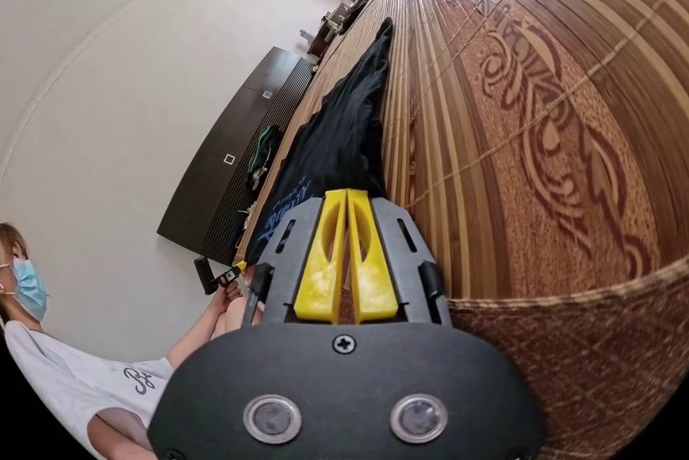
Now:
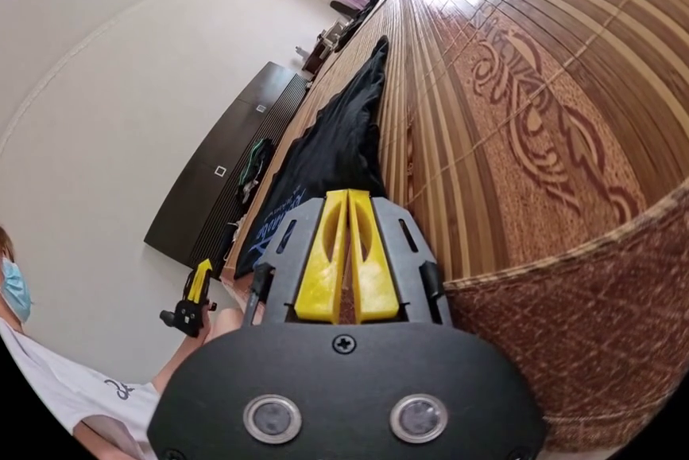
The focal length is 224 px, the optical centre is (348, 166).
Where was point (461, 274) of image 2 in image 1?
[461, 292]
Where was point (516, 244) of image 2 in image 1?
[521, 275]
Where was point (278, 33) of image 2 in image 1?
[281, 17]
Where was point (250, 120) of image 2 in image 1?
[257, 107]
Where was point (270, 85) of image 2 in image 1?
[276, 70]
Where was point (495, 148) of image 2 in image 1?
[505, 162]
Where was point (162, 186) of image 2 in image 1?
[172, 177]
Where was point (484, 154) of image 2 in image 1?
[492, 168]
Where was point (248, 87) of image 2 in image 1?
[253, 74]
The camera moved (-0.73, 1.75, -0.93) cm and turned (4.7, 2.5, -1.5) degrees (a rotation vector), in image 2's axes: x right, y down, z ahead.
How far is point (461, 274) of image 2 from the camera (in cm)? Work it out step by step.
In image 1: (461, 292)
Lens distortion: too large to triangulate
Estimated depth ≈ 9.7 cm
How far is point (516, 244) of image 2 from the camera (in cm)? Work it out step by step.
In image 1: (521, 275)
Lens distortion: too large to triangulate
Estimated depth ≈ 7.6 cm
